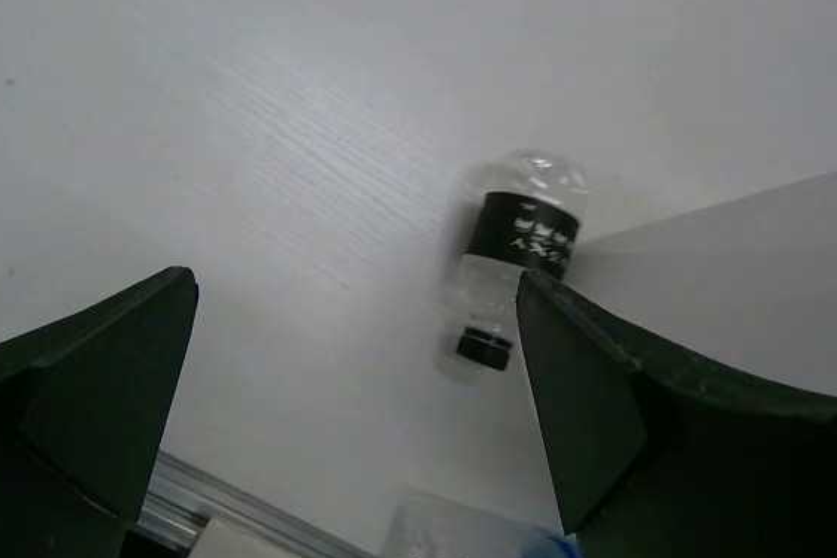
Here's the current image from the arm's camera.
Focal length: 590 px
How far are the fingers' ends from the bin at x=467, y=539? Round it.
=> Roughly 30 cm.
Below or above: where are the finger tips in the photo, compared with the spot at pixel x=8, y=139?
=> In the photo, the finger tips are below the spot at pixel x=8, y=139.
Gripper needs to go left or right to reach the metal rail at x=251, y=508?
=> Left, no doubt.
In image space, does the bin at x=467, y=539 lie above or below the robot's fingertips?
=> In the 2D image, the bin at x=467, y=539 is below the robot's fingertips.
